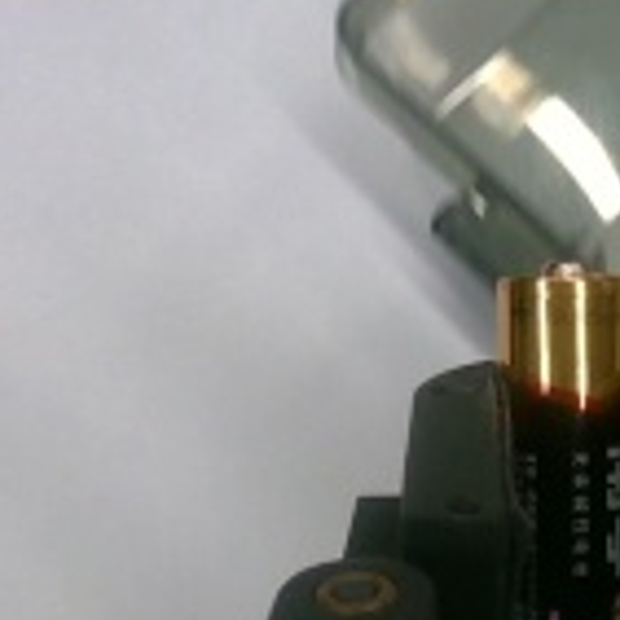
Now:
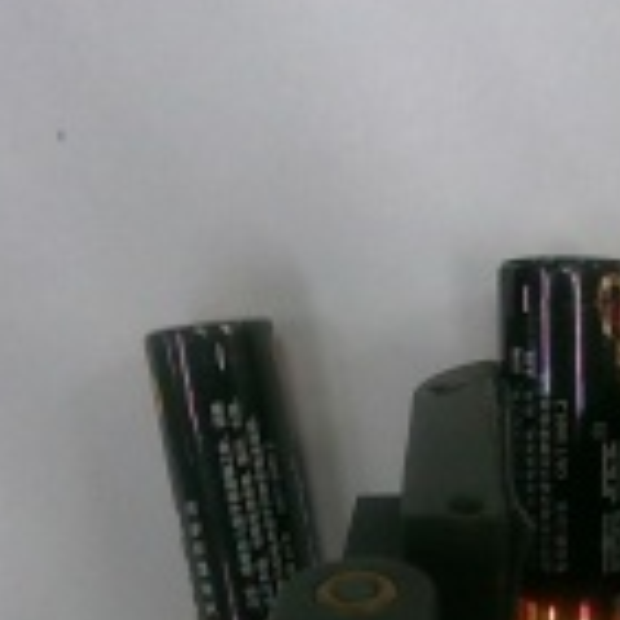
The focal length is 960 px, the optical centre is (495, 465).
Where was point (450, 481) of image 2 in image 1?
on the gripper
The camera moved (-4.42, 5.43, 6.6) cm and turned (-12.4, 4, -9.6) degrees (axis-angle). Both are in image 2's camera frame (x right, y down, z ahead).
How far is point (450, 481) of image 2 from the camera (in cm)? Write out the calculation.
Match in image 1: it moves with the camera, so can't triangulate
Depth by eye ≈ 8.0 cm
